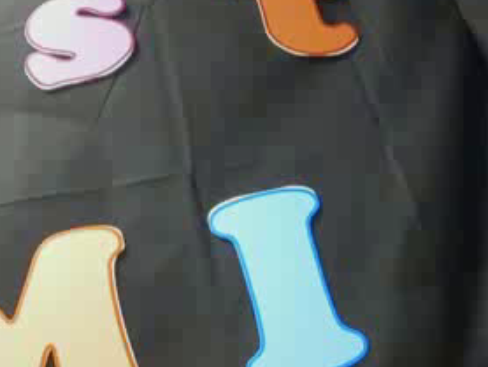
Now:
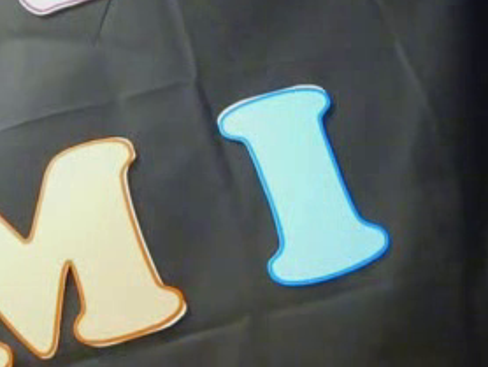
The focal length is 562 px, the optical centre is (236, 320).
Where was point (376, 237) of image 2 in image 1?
[355, 343]
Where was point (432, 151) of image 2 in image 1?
[416, 256]
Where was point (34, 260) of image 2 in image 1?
[16, 341]
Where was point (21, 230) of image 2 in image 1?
[6, 310]
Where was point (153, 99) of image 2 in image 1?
[147, 189]
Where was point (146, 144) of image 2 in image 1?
[136, 235]
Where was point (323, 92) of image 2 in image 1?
[313, 194]
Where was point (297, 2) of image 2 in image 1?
[295, 98]
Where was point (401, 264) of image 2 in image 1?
out of view
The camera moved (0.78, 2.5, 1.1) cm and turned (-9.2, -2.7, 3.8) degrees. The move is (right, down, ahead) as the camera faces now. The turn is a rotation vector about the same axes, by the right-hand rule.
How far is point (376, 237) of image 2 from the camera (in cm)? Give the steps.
Match in image 1: (355, 343)
Lens distortion: too large to triangulate
Depth: about 72.1 cm
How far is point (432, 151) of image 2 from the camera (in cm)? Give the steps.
Match in image 1: (416, 256)
Lens distortion: too large to triangulate
Depth: about 72.8 cm
